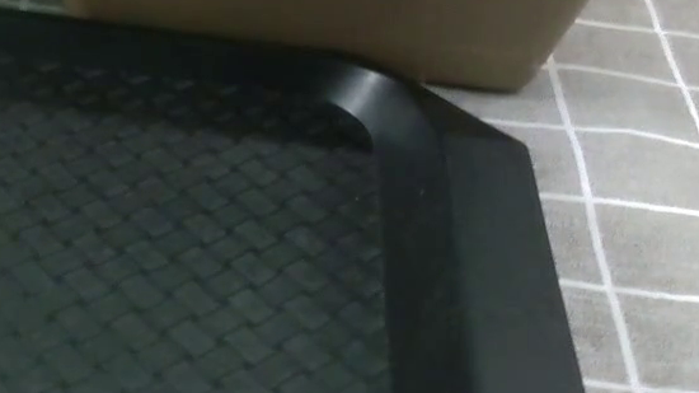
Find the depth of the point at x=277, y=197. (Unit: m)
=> 0.338 meters
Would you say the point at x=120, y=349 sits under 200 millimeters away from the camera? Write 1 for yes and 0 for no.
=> 0
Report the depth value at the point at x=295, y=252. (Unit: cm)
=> 32.1 centimeters
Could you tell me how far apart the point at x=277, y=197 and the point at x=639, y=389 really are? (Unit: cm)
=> 11.3 centimeters
